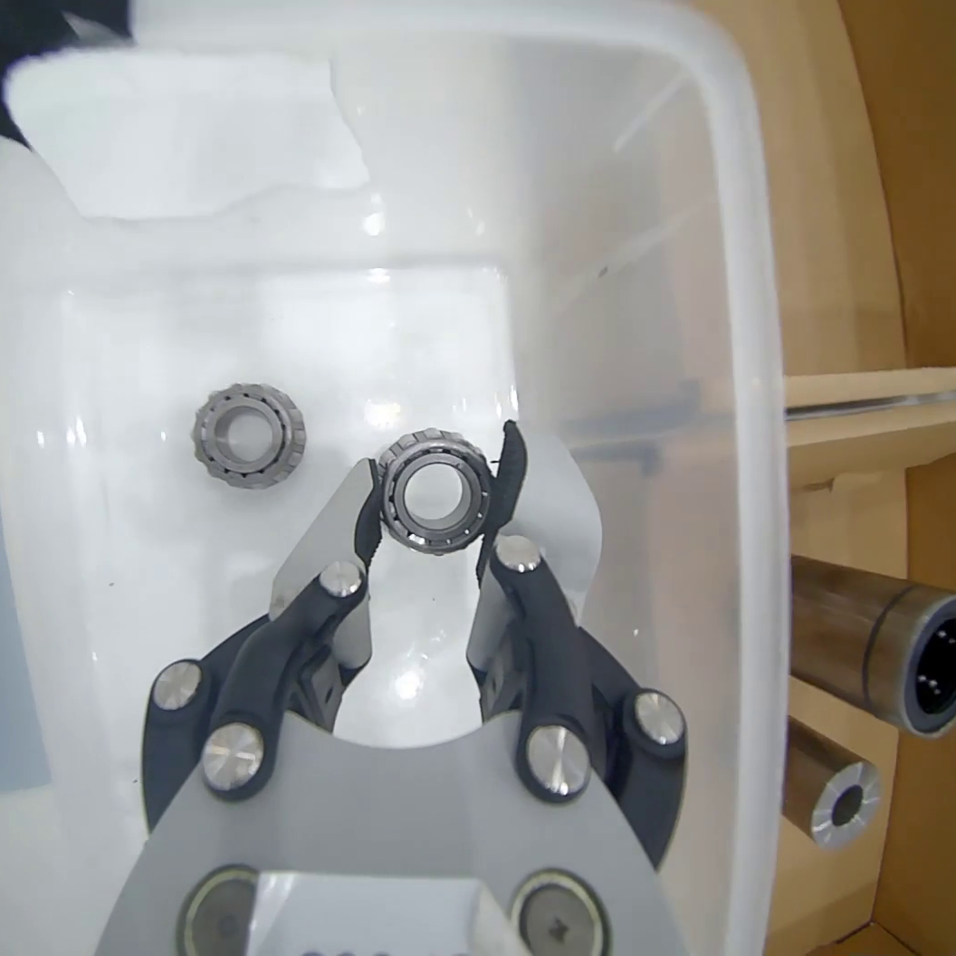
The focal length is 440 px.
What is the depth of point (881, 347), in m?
0.196
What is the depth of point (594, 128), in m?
0.101
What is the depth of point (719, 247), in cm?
8.4
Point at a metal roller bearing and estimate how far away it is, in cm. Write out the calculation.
Pixel: (266, 403)
Opposite edges: (193, 436), (305, 436)
Size in pixels = 305 − 193 = 112 px
Actual size ≈ 3.7 cm
Depth = focal length × actual size ÷ size in pixels = 440 × 3.7 ÷ 112 = 14.5 cm
